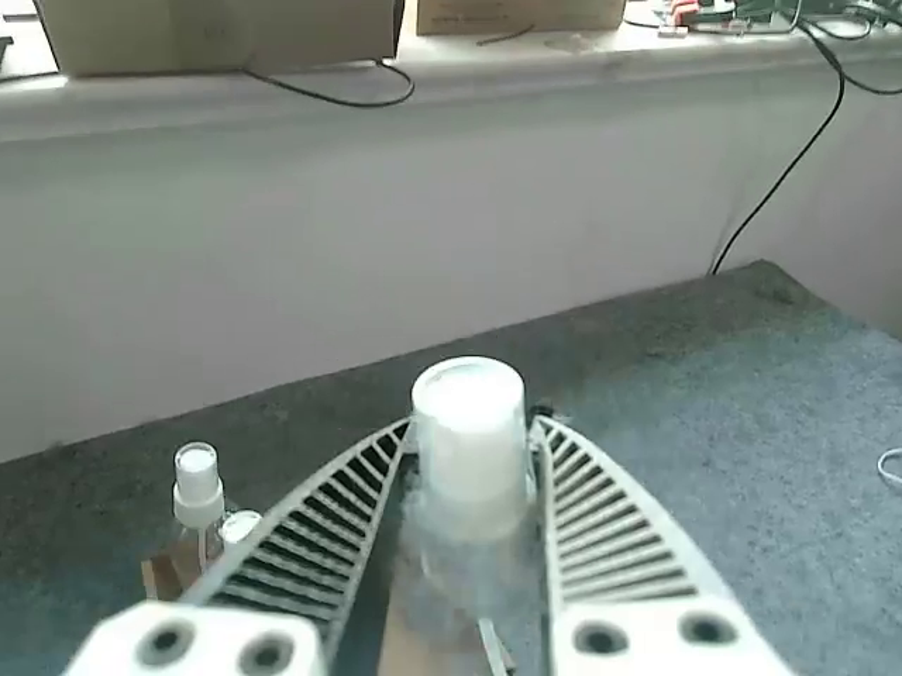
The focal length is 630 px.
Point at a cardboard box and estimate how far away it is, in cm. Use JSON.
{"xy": [99, 35], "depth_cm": 33.1}
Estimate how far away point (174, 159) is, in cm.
40.9
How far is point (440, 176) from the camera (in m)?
0.506
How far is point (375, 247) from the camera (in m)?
0.514
